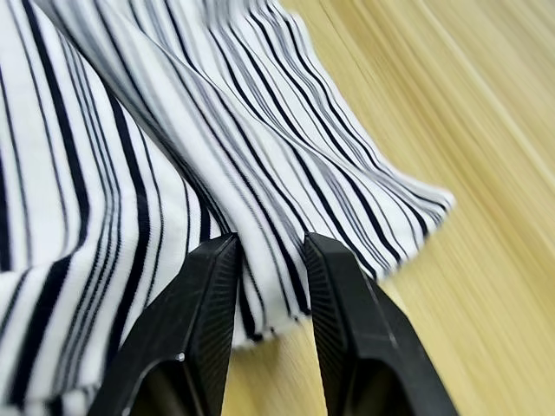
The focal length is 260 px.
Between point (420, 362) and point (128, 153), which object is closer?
point (420, 362)

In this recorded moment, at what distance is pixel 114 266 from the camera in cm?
8.4

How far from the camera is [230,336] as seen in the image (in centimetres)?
7.8

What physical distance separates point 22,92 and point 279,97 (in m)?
0.12

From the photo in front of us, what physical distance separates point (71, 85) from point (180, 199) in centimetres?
6.6

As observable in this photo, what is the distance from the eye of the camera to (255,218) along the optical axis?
102mm

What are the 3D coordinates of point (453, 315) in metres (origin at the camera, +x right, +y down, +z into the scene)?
(0.092, 0.047, 0.136)

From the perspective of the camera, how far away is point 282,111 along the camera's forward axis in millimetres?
154

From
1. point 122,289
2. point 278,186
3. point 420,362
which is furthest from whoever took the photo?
point 278,186

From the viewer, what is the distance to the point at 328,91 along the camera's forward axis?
0.18 m

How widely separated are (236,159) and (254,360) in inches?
3.15

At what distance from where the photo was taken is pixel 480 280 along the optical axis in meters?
0.15

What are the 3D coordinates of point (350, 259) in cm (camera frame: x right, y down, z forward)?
(2.1, 1.0, 7.2)

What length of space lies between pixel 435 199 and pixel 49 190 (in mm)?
184

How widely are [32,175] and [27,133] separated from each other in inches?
0.70

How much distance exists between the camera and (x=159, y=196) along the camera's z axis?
9.7 cm

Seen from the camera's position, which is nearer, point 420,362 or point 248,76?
point 420,362

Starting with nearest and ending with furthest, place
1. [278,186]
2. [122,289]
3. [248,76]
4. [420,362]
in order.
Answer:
1. [420,362]
2. [122,289]
3. [278,186]
4. [248,76]

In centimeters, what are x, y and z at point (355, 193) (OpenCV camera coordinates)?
(4.2, -1.6, 13.8)

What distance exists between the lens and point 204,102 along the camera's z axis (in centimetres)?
12.2

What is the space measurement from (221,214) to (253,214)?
0.01 metres

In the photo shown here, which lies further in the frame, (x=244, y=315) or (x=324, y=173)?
(x=324, y=173)

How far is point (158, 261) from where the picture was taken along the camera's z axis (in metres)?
0.09
